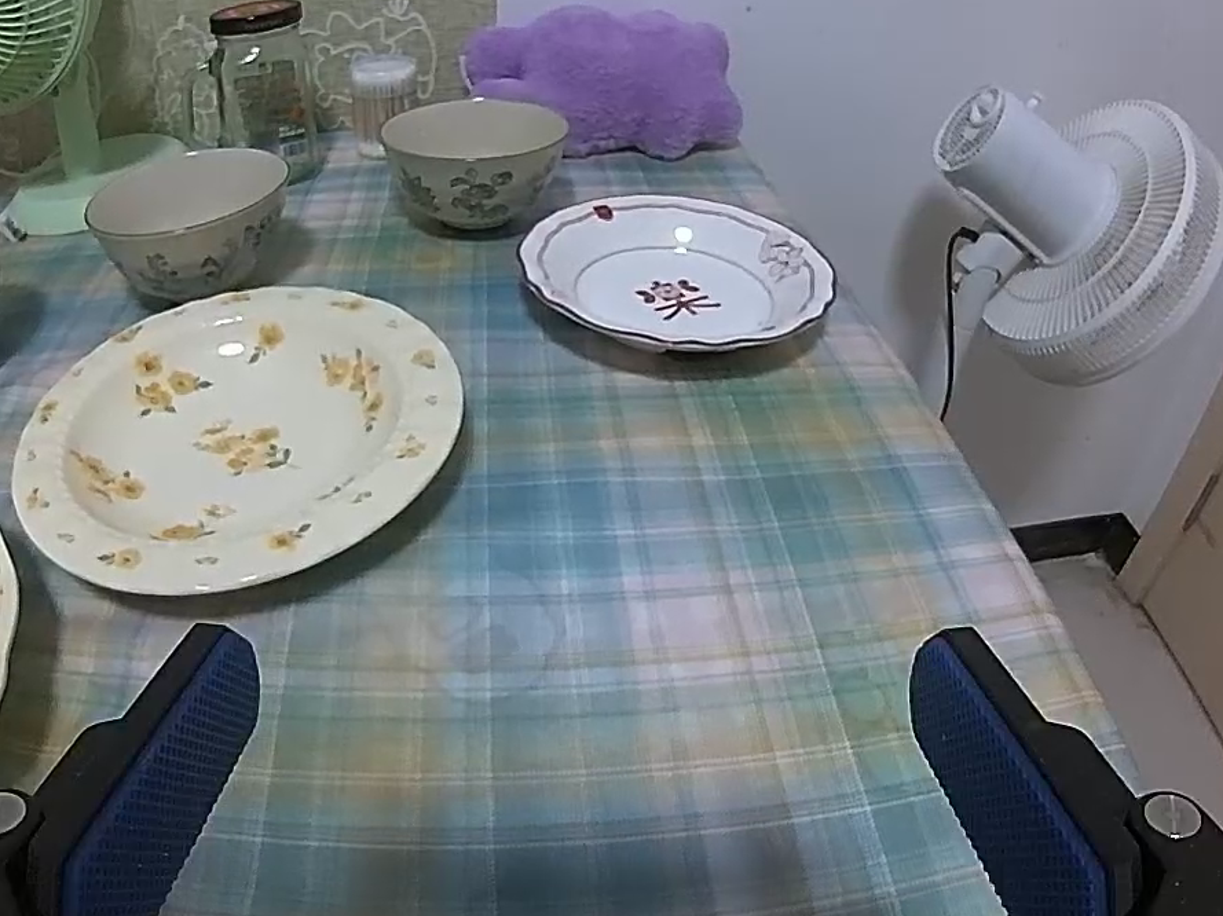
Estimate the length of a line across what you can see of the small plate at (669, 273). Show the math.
Physical size: about 17.2 cm
Edge pixels: (521, 262), (833, 284)
Apparent size = sqrt((833 - 521)^2 + (284 - 262)^2) = 313 px
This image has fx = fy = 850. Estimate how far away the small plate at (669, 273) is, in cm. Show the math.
Depth = focal length * physical size / apparent size = 850 * 17.2 / 313 = 46.7 cm
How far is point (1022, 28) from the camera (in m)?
0.722
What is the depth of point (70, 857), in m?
0.060
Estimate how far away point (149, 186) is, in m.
0.477
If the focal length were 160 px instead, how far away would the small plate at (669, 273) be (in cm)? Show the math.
Depth = focal length * physical size / apparent size = 160 * 17.2 / 313 = 8.8 cm
